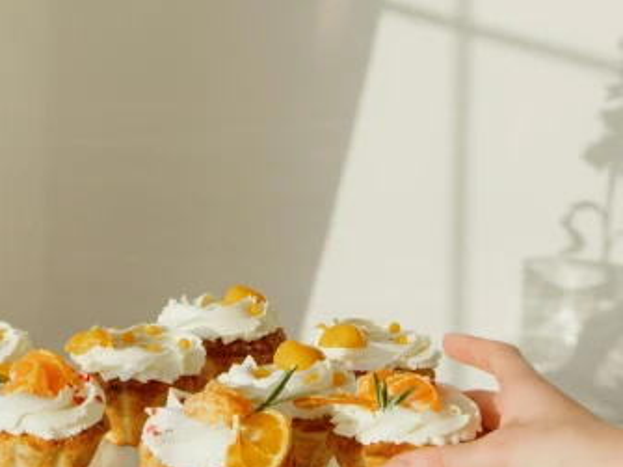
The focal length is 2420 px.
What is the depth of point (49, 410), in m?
1.116
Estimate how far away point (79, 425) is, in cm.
111.9
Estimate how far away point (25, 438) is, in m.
1.108
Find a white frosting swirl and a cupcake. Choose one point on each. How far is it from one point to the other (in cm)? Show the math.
White frosting swirl: pixel (411, 421), depth: about 111.1 cm
Cupcake: pixel (34, 428), depth: about 110.5 cm
Gap in the image plane: about 17.3 cm
Depth gap = 111.1 - 110.5 = 0.6 cm
Total distance = sqrt(gap in the image plane^2 + depth gap^2) = sqrt(17.3^2 + 0.6^2) = 17.3 cm
